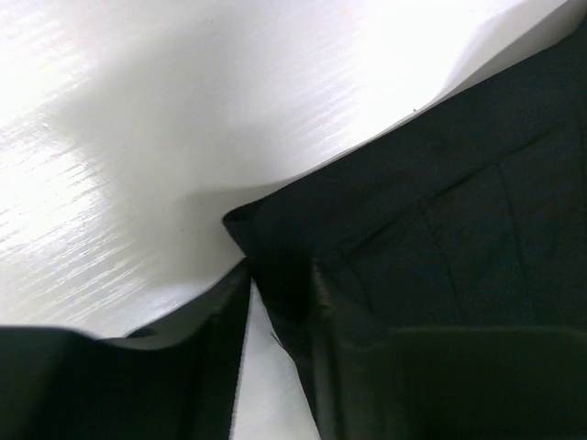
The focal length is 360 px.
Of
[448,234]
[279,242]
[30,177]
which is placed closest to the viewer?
[30,177]

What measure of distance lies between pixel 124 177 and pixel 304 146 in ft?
0.223

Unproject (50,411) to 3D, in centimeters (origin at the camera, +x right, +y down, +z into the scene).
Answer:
(-2.1, 1.7, 3.1)

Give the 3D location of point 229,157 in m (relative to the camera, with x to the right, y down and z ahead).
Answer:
(-0.024, -0.025, 0.136)

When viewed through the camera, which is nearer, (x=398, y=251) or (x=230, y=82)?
(x=230, y=82)

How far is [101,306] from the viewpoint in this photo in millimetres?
138

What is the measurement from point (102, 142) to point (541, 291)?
0.232 meters

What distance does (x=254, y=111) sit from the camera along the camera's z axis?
0.134 meters

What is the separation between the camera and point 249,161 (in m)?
0.139

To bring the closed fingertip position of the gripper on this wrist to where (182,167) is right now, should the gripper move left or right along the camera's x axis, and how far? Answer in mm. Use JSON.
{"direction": "left", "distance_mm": 35}

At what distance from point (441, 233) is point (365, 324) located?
107 mm

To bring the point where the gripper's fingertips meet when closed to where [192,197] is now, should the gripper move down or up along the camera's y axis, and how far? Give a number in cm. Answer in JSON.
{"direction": "up", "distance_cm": 2.6}

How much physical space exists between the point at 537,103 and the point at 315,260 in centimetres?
13.0

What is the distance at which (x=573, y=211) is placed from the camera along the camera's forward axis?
195 mm

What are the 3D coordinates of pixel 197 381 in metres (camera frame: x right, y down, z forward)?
(-0.017, 0.028, 0.063)

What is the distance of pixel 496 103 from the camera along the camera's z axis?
16.3 centimetres

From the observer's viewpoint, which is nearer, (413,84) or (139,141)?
(139,141)

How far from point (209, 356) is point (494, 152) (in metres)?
0.160

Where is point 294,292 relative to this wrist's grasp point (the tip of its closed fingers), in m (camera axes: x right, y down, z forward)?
(0.007, 0.013, 0.002)

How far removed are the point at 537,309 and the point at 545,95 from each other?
0.118m

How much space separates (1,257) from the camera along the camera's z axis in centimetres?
12.1

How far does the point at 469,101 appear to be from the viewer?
0.159m

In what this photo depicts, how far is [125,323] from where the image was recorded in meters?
0.144

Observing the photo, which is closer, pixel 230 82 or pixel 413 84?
pixel 230 82

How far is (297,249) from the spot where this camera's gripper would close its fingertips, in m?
0.010

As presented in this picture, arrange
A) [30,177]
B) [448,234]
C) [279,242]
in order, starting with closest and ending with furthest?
1. [30,177]
2. [279,242]
3. [448,234]

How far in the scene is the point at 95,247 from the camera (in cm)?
13.0
